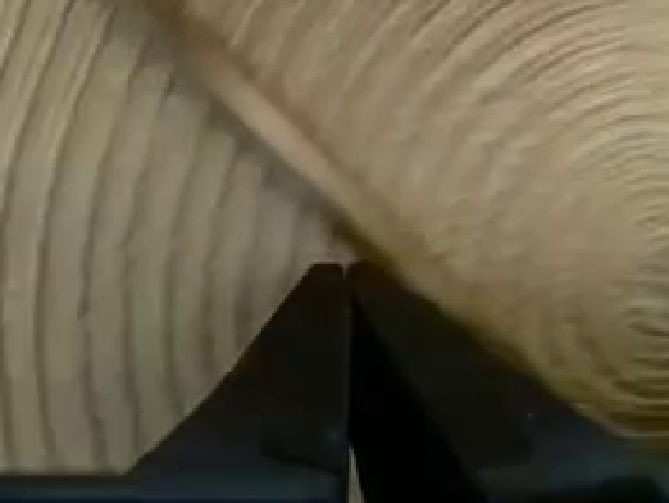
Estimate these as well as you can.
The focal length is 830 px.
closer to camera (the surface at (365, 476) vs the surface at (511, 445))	surface at (511, 445)
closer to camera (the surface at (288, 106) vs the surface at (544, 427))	surface at (544, 427)
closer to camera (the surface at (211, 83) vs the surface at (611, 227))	surface at (211, 83)
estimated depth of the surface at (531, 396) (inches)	2.9
